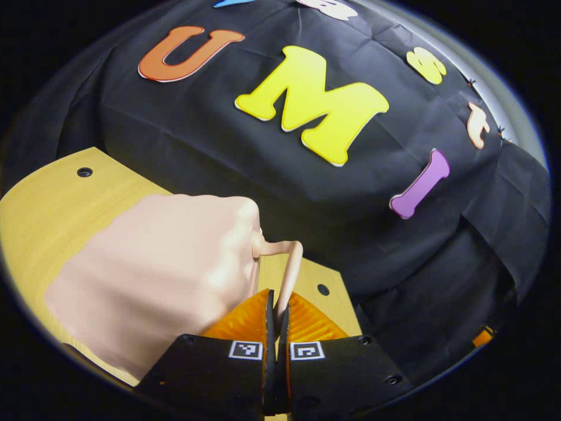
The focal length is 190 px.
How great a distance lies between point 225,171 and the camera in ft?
1.567

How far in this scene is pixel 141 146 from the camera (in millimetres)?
412

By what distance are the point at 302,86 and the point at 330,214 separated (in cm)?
43.4

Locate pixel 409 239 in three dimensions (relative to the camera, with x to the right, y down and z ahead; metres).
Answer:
(0.536, 0.134, 0.622)

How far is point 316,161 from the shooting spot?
0.477 metres

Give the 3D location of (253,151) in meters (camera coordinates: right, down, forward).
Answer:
(-0.070, -0.174, 0.453)

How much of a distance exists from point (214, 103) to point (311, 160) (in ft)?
1.044

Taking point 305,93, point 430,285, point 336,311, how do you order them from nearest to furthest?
point 305,93 < point 336,311 < point 430,285

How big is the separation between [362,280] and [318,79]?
86.6cm

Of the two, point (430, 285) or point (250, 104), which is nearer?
point (250, 104)

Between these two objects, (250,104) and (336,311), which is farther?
(336,311)

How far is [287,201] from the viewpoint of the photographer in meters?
0.531

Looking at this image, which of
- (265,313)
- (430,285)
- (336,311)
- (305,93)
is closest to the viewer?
(265,313)

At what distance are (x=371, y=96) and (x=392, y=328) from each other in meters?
1.115

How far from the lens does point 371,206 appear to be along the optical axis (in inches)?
22.04

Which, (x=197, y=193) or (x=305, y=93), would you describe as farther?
(x=197, y=193)

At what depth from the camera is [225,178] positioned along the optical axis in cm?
48.8

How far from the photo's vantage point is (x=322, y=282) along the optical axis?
1.918ft

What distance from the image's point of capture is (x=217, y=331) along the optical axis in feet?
0.247

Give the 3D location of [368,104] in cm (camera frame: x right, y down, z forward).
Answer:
(24.8, -34.2, 39.9)

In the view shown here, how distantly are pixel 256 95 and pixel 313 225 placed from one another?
464 millimetres

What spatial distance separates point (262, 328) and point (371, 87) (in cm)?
62.2

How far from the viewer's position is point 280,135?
43.8cm
